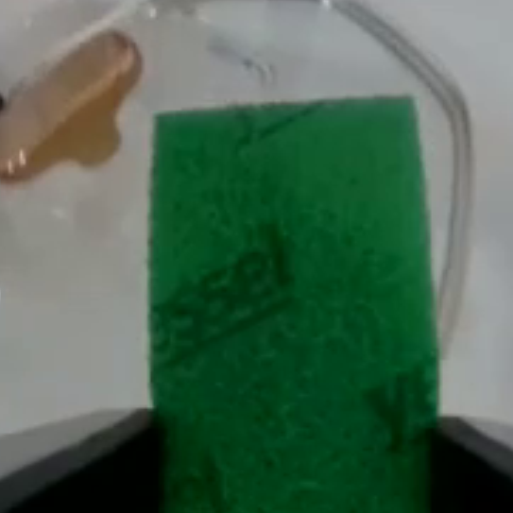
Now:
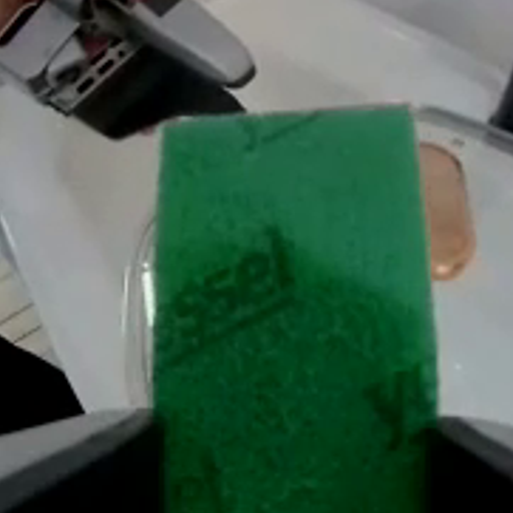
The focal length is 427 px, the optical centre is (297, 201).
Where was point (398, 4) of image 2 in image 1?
out of view
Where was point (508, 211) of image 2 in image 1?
[292, 65]
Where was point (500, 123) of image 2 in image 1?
out of view
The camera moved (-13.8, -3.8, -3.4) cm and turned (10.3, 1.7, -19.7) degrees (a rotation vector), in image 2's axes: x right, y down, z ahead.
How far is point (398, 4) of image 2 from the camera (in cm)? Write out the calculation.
Same point in image 1: out of view, so can't triangulate
Depth by eye ≈ 44.7 cm
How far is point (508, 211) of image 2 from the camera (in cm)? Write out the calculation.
Same point in image 1: (292, 65)
Lens distortion: too large to triangulate
Depth by eye ≈ 27.9 cm
